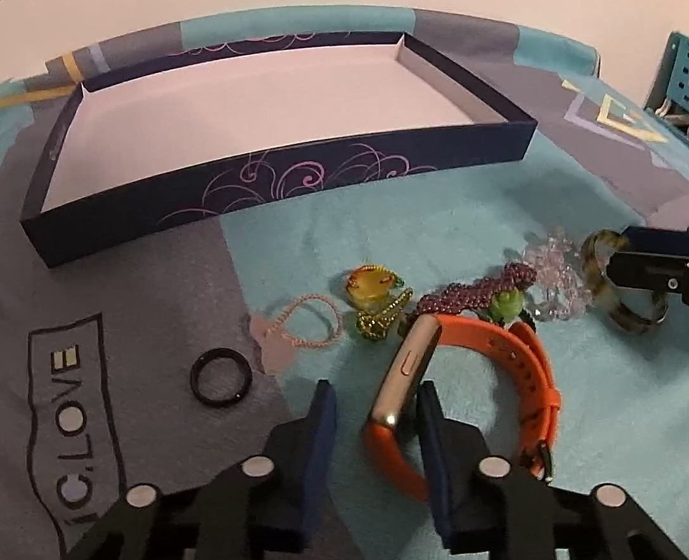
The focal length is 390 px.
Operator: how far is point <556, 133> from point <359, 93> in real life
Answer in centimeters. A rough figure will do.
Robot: 17 centimeters.
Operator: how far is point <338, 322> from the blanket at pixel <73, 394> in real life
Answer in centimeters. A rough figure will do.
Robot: 11 centimeters.
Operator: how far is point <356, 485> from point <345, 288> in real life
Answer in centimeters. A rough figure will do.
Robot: 8 centimeters.
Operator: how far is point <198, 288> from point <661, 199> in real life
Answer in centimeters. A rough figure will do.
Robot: 34 centimeters.
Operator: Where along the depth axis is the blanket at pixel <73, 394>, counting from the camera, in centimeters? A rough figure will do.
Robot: 12 centimeters.
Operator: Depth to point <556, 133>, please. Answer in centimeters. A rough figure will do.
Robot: 28 centimeters.
